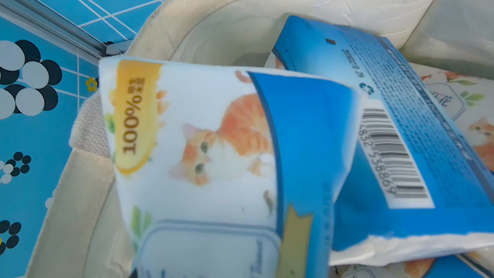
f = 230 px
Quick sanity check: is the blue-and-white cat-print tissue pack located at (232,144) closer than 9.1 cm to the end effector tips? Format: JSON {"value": true}
